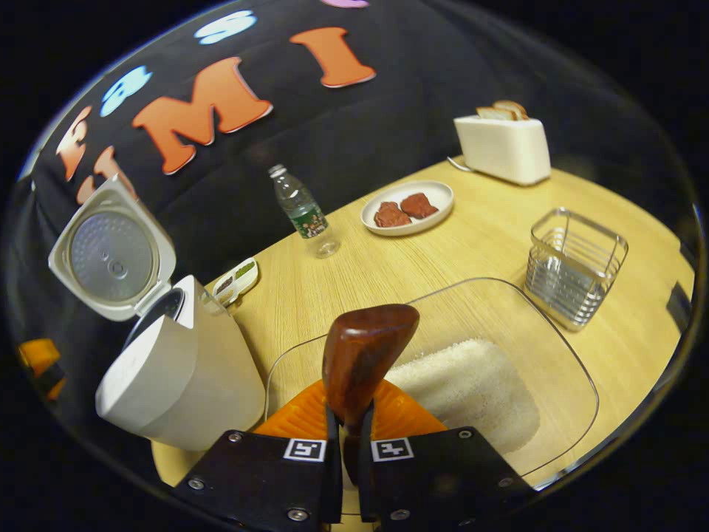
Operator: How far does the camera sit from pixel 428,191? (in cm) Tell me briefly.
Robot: Relative to the camera, pixel 428,191 sits at a depth of 49.3 centimeters.
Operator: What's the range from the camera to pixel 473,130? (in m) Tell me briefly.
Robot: Relative to the camera, pixel 473,130 sits at a depth of 0.391 meters.
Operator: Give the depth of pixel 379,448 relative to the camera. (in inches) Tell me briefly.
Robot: Pixel 379,448 sits 2.3 inches from the camera.
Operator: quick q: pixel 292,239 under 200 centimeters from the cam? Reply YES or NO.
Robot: YES.
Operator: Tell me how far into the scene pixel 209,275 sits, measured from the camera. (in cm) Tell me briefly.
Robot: The depth of pixel 209,275 is 67.4 centimeters.
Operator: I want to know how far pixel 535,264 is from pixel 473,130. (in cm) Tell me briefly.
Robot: Between pixel 535,264 and pixel 473,130, the distance is 40.4 centimeters.
